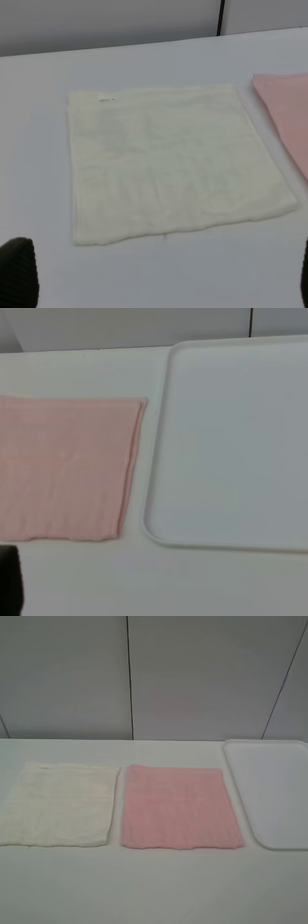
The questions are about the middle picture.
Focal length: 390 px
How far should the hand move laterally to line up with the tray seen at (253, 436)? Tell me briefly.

13.6 cm to the right, more or less.

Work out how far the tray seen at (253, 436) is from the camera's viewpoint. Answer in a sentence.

I'd estimate 51.8 cm.

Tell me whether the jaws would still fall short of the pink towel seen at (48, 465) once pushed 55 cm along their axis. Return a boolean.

False

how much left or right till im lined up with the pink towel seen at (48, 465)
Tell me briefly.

Around 13.4 cm to the left.

